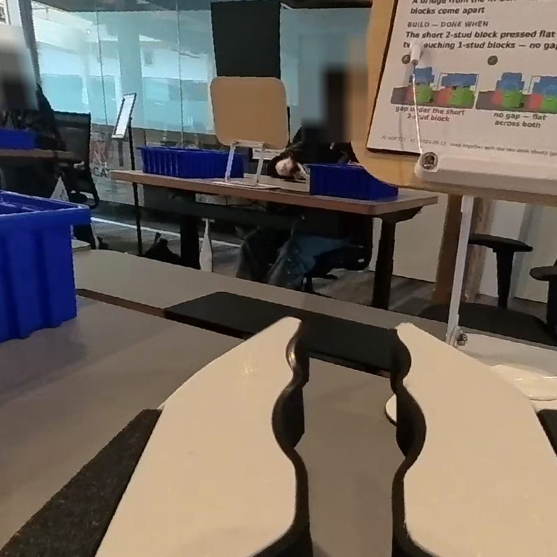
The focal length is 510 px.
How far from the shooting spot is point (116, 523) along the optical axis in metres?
0.071

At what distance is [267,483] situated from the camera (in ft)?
0.247

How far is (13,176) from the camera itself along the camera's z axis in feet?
10.971

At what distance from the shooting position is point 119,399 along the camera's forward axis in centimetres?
35.4

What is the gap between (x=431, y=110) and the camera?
378 mm

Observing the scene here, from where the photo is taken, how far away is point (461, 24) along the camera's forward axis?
0.374 meters

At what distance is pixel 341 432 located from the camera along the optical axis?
1.029 feet
